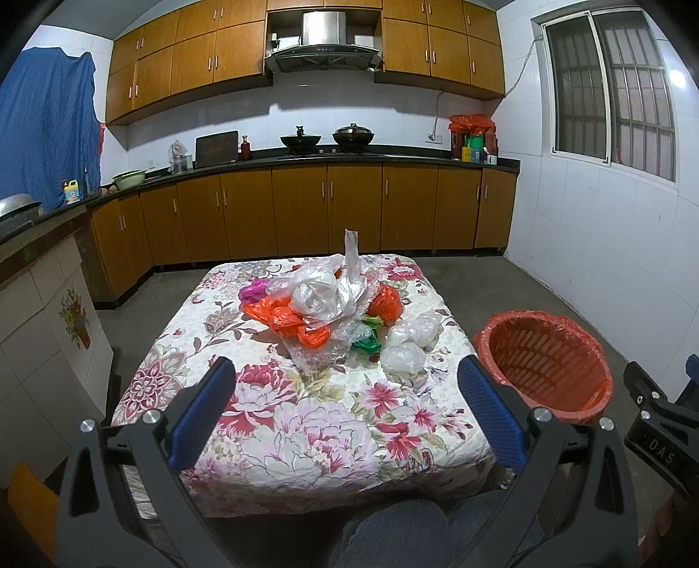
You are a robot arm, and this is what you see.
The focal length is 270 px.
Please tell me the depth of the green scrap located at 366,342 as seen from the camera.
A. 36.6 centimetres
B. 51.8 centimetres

A

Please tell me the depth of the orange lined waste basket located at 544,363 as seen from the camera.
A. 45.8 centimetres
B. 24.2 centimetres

A

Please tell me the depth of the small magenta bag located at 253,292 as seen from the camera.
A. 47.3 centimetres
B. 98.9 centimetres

A

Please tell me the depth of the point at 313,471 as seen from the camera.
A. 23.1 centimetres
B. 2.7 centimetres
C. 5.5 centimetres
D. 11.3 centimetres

A

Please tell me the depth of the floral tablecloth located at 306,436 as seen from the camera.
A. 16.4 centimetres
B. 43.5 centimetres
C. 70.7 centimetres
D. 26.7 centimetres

D

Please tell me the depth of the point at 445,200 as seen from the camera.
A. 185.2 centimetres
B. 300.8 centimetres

A

